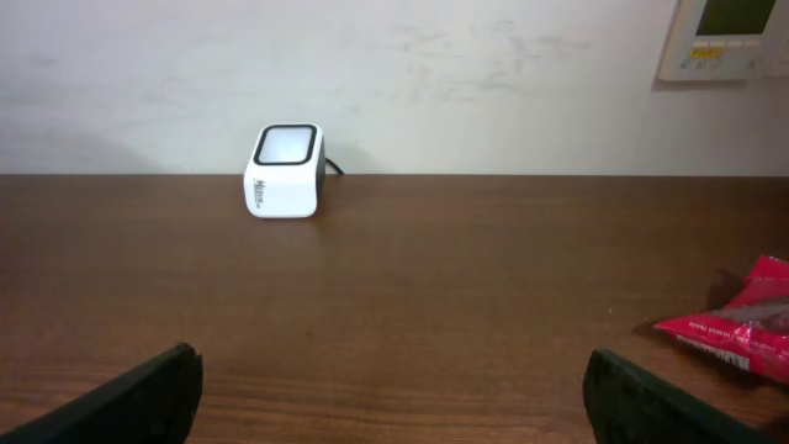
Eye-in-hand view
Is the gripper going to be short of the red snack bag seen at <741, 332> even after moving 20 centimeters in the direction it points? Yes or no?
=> no
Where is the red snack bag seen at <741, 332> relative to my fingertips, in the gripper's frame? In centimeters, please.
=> right: 24.0, down: 11.1, forward: 14.6
